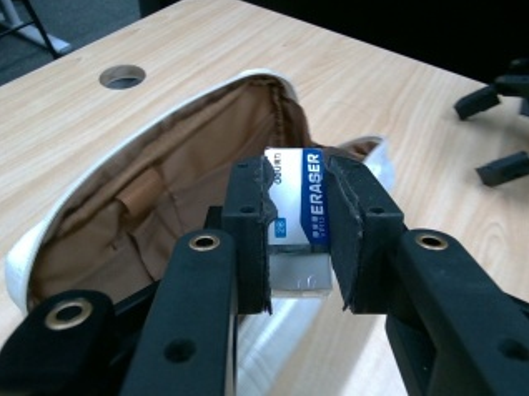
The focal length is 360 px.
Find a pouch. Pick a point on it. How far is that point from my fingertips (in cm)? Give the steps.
Where the fingertips would meet: at (303, 203), depth ≈ 11.2 cm
Pouch: at (98, 245), depth ≈ 18.0 cm
Ahead = object depth - fingertip depth = 18.0 - 11.2 = 6.8 cm
Right of the fingertips ≈ -9.6 cm
Down from the fingertips ≈ 2.2 cm
Straight-line distance = sqrt(ahead^2 + right^2 + down^2) = sqrt(6.8^2 + (-9.6)^2 + 2.2^2) = 12.0 cm
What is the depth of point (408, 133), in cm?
36.6
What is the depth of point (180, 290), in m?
0.063
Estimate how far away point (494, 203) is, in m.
0.312
